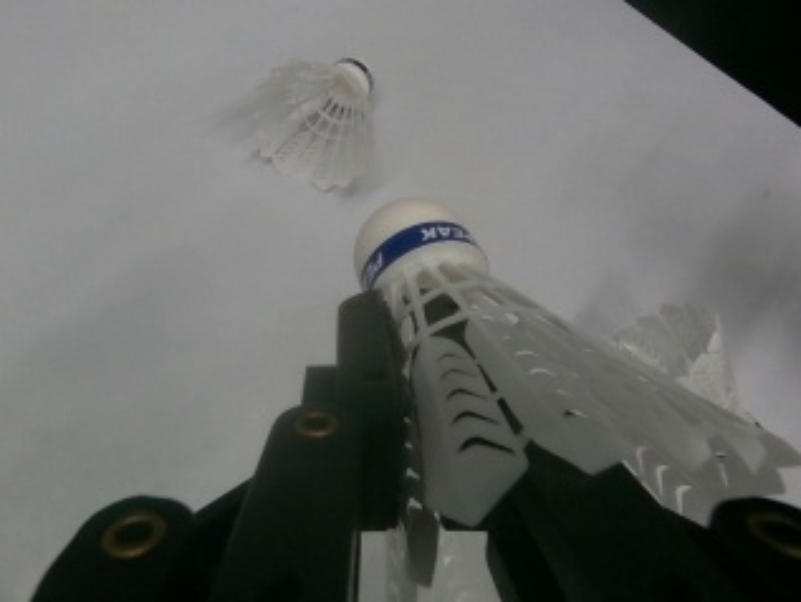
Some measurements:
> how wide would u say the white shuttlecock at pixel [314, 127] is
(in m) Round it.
0.06
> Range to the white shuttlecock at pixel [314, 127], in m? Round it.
0.30
